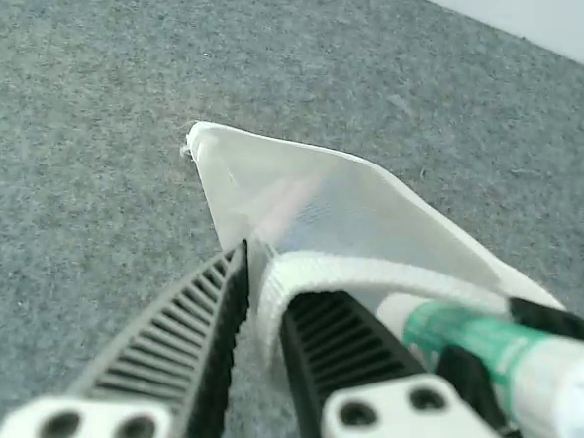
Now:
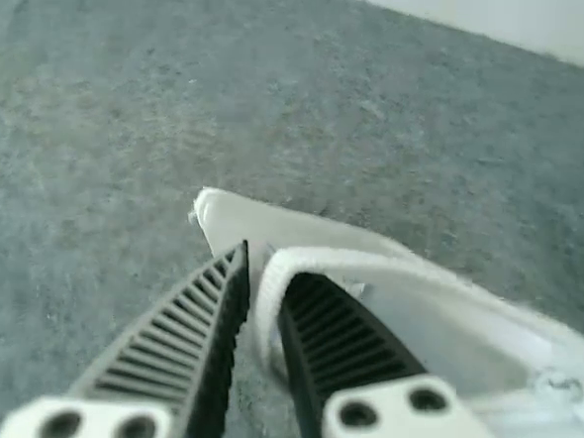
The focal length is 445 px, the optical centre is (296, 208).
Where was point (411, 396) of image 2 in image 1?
on the gripper
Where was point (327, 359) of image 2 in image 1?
on the gripper
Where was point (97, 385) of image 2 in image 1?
on the gripper
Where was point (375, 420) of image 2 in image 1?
on the gripper
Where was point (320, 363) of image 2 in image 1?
on the gripper
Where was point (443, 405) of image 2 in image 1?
on the gripper
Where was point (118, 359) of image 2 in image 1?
on the gripper
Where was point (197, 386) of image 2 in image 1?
on the gripper
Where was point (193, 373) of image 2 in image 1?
on the gripper
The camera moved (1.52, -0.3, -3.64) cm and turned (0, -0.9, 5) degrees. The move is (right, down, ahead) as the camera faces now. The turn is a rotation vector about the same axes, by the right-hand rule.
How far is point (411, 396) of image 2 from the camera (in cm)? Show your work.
Same point in image 1: it moves with the camera, so can't triangulate
Estimated depth ~ 7.7 cm
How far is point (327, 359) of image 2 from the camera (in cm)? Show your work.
Same point in image 1: it moves with the camera, so can't triangulate
Estimated depth ~ 9.0 cm
